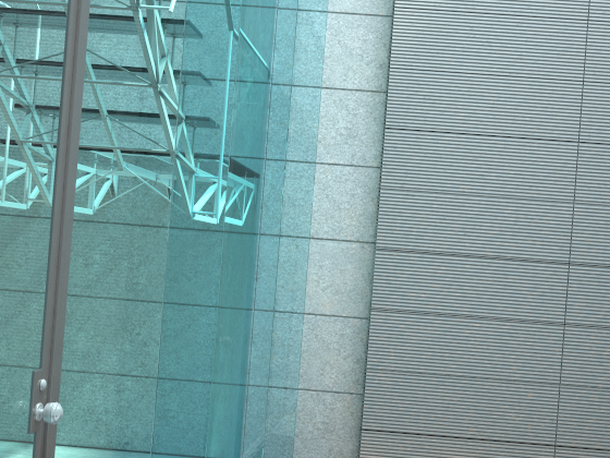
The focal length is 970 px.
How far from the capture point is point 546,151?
16.0ft

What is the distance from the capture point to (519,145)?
489 centimetres

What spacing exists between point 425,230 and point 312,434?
1.25m

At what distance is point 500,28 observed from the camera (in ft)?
16.2

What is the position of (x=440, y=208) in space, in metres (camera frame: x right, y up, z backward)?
(0.70, 0.10, -4.92)

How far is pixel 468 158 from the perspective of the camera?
4904mm

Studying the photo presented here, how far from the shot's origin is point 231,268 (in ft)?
10.8

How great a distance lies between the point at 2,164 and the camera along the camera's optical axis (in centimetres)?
199

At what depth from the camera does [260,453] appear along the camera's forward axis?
3.25m

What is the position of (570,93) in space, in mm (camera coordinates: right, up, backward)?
(1351, 692, -4862)

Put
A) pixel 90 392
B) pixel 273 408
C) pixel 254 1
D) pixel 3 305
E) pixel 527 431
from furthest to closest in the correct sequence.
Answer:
pixel 527 431 → pixel 273 408 → pixel 254 1 → pixel 90 392 → pixel 3 305

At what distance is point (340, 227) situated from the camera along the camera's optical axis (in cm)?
515

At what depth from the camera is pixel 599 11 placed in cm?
486

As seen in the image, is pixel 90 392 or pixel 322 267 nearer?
pixel 90 392

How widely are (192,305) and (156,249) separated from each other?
0.82ft

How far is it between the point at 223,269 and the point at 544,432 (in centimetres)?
231

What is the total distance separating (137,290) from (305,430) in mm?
2363

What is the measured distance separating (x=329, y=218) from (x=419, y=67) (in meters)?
0.92

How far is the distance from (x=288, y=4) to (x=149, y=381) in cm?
134

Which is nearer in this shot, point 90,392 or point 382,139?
point 90,392

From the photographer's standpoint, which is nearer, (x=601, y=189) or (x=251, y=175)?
(x=251, y=175)

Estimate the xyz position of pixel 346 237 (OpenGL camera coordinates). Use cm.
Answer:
(22, -4, -515)

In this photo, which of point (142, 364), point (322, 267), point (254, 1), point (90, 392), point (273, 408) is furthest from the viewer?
point (322, 267)
